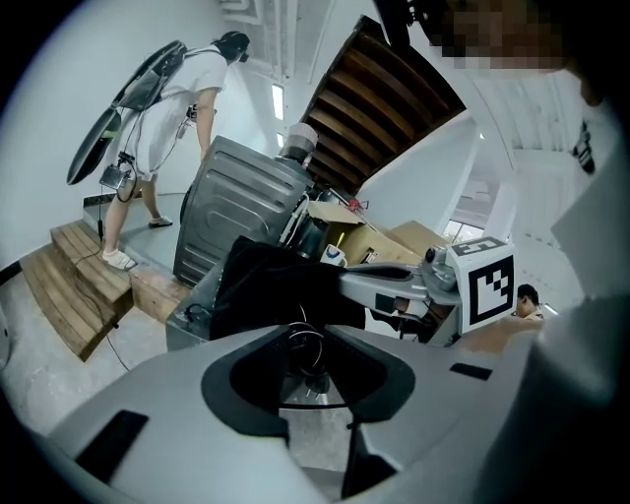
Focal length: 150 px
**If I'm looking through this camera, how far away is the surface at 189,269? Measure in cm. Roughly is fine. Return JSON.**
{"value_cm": 72}

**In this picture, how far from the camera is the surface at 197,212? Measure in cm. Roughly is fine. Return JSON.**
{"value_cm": 62}

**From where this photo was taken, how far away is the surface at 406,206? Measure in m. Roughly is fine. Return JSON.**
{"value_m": 1.36}

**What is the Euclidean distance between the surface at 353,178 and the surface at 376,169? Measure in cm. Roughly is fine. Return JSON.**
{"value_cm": 45}

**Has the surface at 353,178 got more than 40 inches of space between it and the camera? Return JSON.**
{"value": true}

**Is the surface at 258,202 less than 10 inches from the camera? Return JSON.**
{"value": false}

